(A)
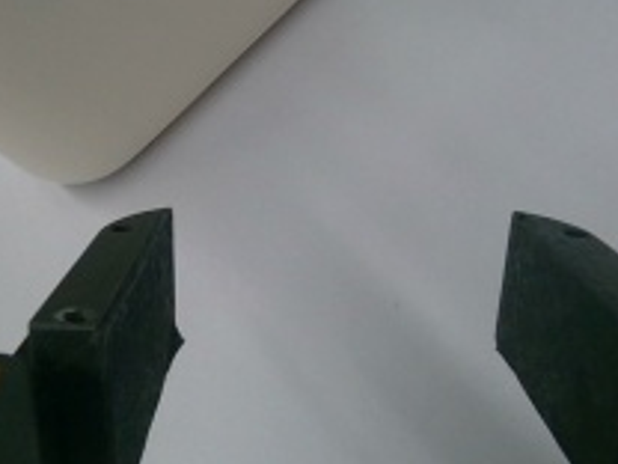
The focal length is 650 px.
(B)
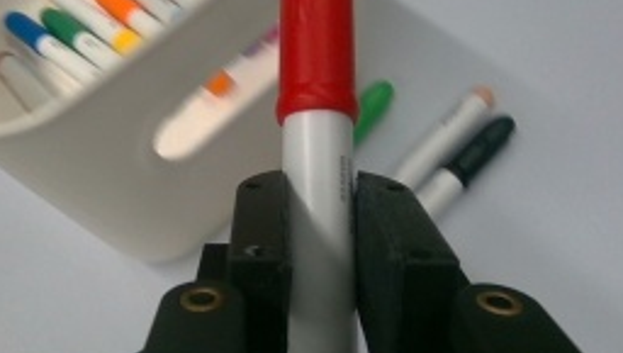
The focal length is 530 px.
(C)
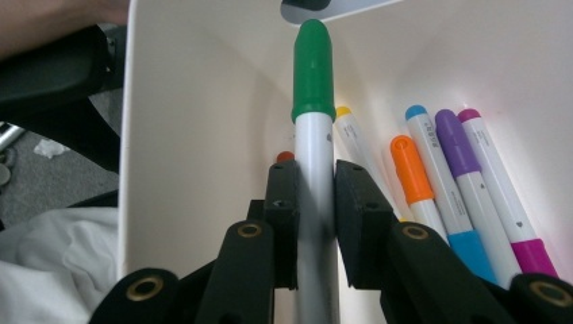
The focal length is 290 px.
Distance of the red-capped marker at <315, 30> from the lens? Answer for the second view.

Close to 10.1 cm.

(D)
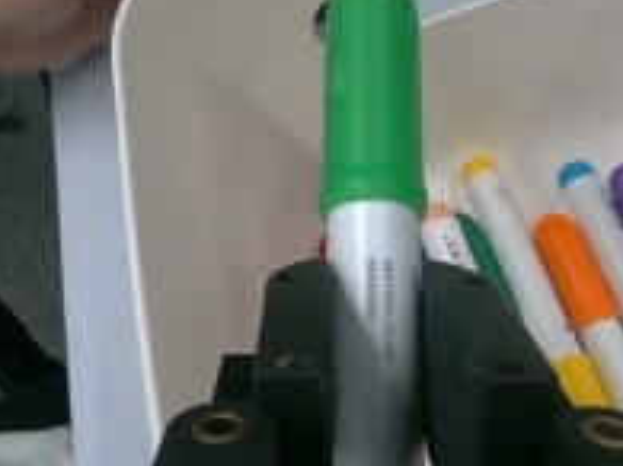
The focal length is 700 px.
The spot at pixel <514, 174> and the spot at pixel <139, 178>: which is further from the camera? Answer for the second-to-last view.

I'd go with the spot at pixel <514, 174>.

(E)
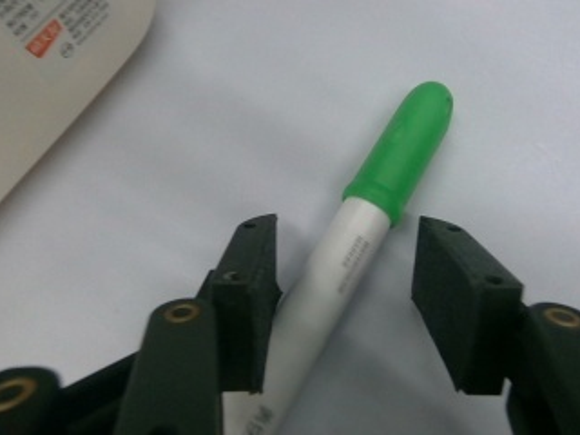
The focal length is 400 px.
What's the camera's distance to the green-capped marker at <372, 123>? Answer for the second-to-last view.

10.8 cm.

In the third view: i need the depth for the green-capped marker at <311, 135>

Approximately 10.0 cm.

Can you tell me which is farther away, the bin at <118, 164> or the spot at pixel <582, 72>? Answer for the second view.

Farther: the spot at pixel <582, 72>

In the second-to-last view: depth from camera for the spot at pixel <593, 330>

Its depth is about 23.6 cm.

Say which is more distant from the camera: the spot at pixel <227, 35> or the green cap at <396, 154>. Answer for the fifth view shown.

The spot at pixel <227, 35>, I'd say.

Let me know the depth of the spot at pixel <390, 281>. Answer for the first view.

I'd estimate 20.1 cm.

